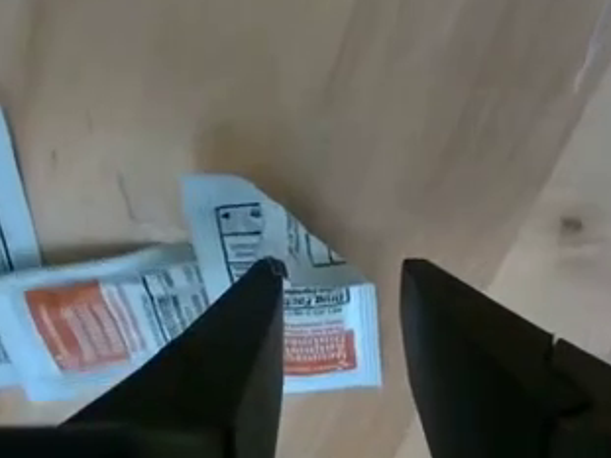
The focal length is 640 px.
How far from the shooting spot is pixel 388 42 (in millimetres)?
101

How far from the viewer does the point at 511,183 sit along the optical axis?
0.116 metres

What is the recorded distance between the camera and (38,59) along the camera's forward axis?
3.98 inches

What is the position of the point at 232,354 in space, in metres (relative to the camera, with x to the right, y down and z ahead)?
(-0.008, 0.014, 0.073)

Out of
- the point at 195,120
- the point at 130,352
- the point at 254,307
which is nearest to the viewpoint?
the point at 254,307

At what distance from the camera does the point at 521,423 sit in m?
0.067

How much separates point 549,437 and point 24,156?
93 millimetres

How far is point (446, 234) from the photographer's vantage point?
12.2 cm

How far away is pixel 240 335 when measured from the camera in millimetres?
77

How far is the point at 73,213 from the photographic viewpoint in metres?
0.117

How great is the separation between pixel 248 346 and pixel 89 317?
6.5cm

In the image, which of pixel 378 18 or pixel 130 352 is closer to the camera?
pixel 378 18

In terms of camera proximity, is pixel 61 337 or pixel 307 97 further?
pixel 61 337

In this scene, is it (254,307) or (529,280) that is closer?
(254,307)

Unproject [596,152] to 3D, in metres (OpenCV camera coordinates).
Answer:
(0.051, -0.014, 0.112)

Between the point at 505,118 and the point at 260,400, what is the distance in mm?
63

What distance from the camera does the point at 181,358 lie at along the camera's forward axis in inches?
2.79

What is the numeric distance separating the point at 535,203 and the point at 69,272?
0.088m

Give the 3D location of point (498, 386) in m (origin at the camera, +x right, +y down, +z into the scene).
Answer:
(0.021, 0.017, 0.072)

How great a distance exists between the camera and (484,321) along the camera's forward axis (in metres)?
0.082

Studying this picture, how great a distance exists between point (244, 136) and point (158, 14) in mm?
25

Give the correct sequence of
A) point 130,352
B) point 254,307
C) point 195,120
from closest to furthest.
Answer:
point 254,307 → point 195,120 → point 130,352

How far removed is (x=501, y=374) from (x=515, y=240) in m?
0.057
